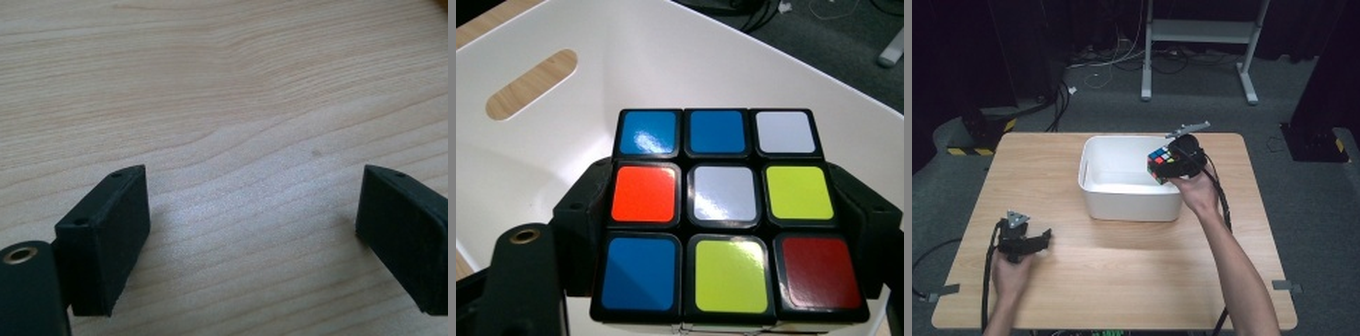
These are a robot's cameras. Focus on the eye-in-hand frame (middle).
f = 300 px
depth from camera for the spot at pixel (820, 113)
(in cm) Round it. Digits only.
18
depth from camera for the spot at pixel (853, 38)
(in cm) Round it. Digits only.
137
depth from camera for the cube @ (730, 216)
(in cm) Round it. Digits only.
7
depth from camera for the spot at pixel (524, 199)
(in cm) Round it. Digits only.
28
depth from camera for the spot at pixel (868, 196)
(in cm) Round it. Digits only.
7
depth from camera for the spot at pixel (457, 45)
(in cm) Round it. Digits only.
43
